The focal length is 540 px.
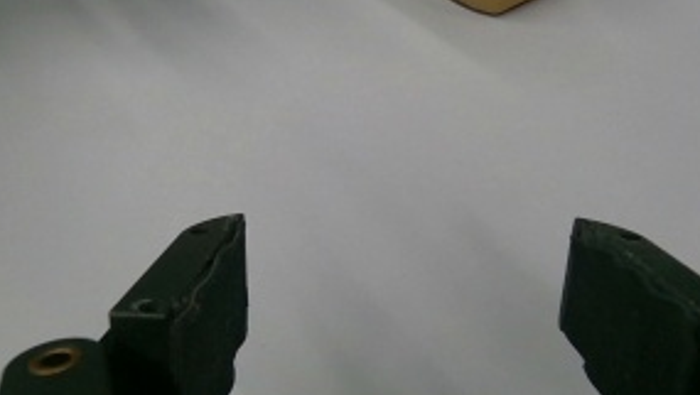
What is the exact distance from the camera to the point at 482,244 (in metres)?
0.192

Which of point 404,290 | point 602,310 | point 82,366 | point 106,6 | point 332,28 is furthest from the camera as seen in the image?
point 106,6

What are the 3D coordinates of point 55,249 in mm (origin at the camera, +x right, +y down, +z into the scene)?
(-112, 20, 203)

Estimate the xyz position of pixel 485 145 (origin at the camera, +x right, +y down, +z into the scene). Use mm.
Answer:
(56, -21, 220)

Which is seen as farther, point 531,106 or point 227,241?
point 531,106

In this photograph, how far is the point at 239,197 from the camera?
0.213 meters

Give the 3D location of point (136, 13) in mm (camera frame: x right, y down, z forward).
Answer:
(-118, -102, 297)

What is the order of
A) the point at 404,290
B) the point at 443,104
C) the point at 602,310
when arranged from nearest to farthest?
1. the point at 602,310
2. the point at 404,290
3. the point at 443,104

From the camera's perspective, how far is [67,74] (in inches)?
10.55

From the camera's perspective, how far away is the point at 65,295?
0.191m

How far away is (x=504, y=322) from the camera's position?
17.3 cm

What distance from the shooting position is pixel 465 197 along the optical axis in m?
0.205

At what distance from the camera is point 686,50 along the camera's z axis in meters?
0.249

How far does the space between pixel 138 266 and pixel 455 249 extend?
11.6 cm

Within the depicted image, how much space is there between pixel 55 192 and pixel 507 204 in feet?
0.598

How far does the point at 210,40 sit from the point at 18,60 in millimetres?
100

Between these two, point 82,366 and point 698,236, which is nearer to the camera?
point 82,366

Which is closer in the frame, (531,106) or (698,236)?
(698,236)

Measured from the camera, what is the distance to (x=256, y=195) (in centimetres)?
21.3

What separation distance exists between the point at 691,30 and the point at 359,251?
201mm

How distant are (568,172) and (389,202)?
0.072 metres

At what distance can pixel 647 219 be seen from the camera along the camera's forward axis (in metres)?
0.193

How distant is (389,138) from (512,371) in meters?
0.106
